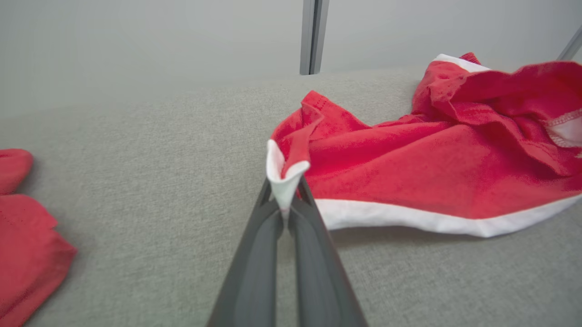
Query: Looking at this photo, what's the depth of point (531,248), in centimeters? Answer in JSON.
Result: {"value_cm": 13.2}
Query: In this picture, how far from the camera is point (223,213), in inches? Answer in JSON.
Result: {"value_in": 5.8}
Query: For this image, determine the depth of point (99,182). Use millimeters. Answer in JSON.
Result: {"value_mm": 168}
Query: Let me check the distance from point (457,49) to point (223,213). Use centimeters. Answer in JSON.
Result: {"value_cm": 88.5}
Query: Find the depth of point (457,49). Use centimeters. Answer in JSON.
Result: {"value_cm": 69.4}
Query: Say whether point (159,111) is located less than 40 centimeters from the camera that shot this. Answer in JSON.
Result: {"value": true}
